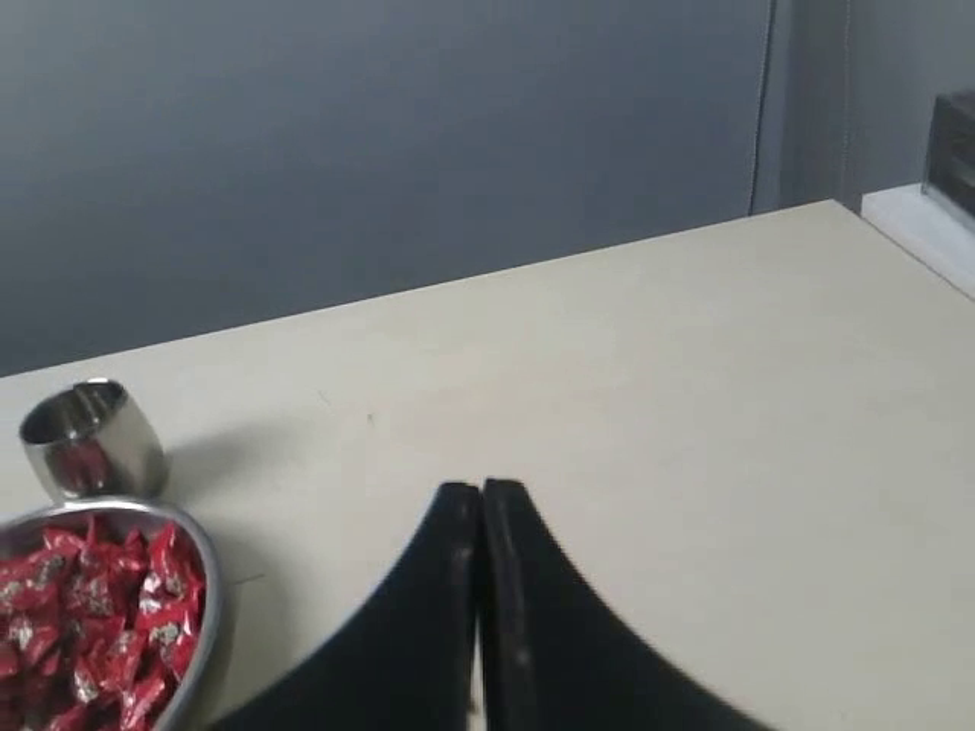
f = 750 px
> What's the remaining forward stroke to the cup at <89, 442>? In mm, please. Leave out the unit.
321
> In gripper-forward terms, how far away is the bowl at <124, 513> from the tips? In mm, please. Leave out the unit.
303
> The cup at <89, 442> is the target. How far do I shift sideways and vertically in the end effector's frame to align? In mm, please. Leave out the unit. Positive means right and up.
[-243, -157]
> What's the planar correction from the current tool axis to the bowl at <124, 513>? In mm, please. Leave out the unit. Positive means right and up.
[-220, -197]
